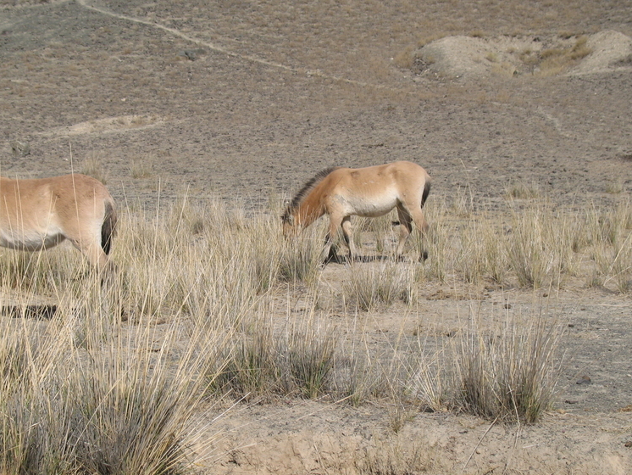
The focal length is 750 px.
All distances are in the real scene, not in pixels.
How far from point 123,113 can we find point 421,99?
34.7 ft

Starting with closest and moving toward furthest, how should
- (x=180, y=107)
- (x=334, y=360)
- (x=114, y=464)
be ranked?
(x=114, y=464), (x=334, y=360), (x=180, y=107)

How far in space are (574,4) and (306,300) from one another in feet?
122

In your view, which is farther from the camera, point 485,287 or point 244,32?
point 244,32

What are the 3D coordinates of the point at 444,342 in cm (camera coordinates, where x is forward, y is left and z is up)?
(564, -95, -78)

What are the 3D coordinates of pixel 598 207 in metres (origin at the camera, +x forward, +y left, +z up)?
(13.76, -5.03, 0.53)

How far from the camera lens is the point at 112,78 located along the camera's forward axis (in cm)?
3091

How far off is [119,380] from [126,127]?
870 inches

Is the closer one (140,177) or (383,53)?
(140,177)

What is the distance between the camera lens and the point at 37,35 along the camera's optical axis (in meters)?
35.8

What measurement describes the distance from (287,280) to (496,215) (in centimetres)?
523

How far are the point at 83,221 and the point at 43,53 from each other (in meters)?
29.5

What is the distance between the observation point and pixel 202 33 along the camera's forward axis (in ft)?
123

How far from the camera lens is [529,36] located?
120 feet

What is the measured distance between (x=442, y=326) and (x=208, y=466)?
3.10m

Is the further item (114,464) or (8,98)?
(8,98)

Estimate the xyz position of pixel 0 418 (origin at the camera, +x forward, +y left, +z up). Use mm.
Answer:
(3757, 1617, -927)

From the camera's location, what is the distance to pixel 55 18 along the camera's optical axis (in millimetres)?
38117

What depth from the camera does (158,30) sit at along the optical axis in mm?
36934

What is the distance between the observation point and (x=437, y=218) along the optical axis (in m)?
11.7

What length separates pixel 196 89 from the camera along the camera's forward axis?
2979 cm

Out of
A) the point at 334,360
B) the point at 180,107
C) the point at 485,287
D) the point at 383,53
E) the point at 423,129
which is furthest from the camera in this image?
the point at 383,53

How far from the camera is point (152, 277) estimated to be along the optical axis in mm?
5861
